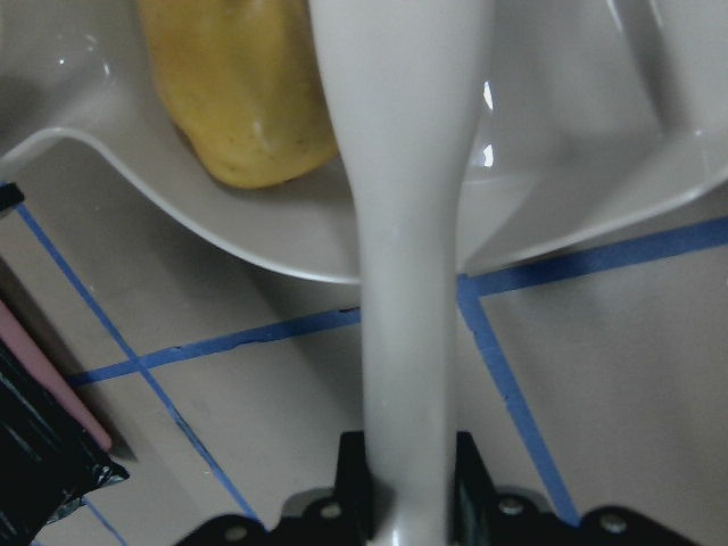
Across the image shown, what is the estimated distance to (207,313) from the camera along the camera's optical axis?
0.290 meters

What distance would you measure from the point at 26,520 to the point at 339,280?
33.5 cm

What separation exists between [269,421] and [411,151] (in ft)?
0.792

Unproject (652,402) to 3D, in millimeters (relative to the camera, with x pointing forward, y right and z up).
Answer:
(208, 113, -50)

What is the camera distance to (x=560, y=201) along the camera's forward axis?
0.529 feet

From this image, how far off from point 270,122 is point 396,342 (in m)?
0.073

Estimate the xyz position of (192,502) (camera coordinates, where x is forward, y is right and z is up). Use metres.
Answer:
(0.425, -0.139, -0.183)

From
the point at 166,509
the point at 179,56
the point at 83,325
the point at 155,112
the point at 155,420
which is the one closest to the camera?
the point at 179,56

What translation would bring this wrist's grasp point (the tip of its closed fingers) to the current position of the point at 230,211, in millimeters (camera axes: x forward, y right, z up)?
(8, -55, 78)

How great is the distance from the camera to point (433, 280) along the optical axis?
0.128 metres

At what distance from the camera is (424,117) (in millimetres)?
119

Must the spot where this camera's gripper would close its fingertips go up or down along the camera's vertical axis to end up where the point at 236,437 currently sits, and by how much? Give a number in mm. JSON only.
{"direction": "down", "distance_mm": 49}

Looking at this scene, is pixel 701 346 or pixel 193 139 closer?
pixel 193 139

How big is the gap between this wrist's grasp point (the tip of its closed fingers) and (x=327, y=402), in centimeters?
13.4

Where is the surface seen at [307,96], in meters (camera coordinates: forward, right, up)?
(0.148, -0.016, 0.050)

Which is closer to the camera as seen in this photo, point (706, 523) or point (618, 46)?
point (618, 46)

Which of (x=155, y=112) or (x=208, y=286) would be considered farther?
(x=208, y=286)

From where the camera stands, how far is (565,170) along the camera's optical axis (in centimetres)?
16.9

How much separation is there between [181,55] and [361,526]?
0.132 metres

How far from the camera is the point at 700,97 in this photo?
149 millimetres

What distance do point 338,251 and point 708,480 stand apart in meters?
0.183

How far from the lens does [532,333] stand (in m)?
0.214

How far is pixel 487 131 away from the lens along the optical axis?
0.173 metres

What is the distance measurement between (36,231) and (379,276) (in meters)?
0.274

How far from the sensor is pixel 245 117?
0.151 m

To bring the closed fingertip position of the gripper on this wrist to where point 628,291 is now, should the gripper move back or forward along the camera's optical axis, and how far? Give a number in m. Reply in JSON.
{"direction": "forward", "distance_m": 0.028}

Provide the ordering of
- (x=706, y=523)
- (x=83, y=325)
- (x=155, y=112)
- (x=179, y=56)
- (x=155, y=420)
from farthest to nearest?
(x=155, y=420) → (x=83, y=325) → (x=706, y=523) → (x=155, y=112) → (x=179, y=56)
